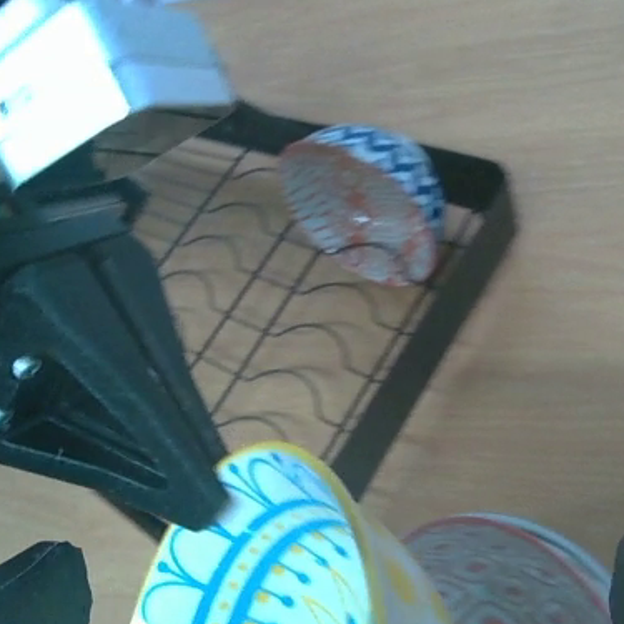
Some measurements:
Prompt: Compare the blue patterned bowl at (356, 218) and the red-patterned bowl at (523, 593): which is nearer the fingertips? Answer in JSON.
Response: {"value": "red-patterned bowl"}

